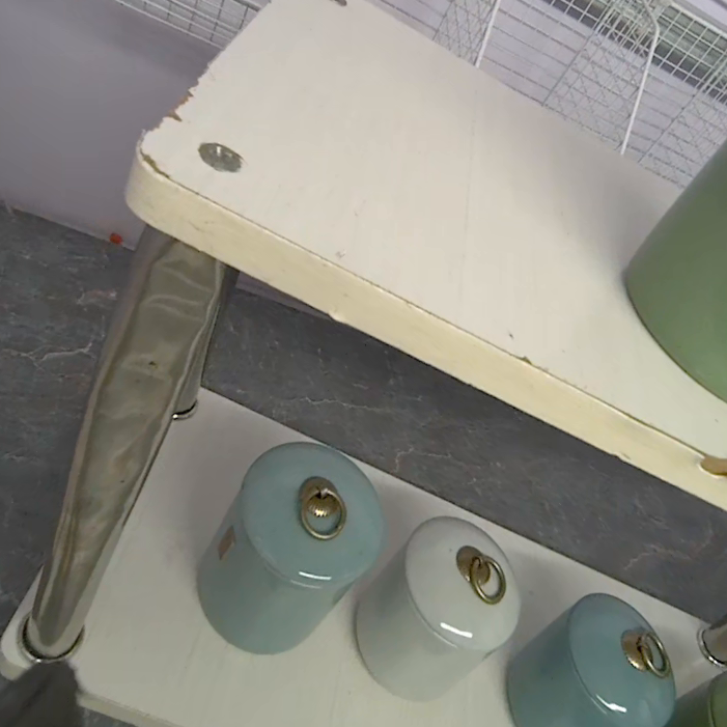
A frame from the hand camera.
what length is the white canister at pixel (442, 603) About 10.1 centimetres.
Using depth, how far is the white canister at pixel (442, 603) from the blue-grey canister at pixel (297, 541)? About 8.8 centimetres.
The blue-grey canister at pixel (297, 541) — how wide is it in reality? About 7.2 centimetres.
